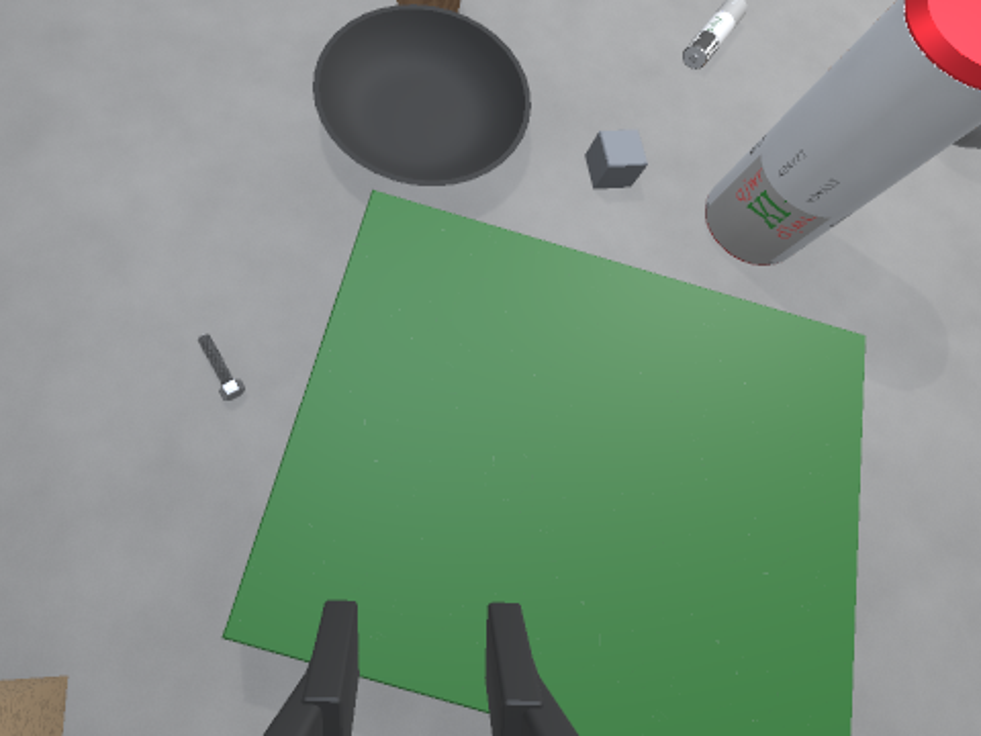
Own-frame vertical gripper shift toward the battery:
Up.
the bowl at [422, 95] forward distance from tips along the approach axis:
23.8 centimetres.
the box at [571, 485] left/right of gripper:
Right.
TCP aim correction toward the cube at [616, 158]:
9.5 centimetres to the right, then 11.6 centimetres up.
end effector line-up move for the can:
16.6 centimetres to the right, then 12.7 centimetres up.
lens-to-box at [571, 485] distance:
24.8 centimetres.
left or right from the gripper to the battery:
Right.
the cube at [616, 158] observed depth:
32.1 centimetres.
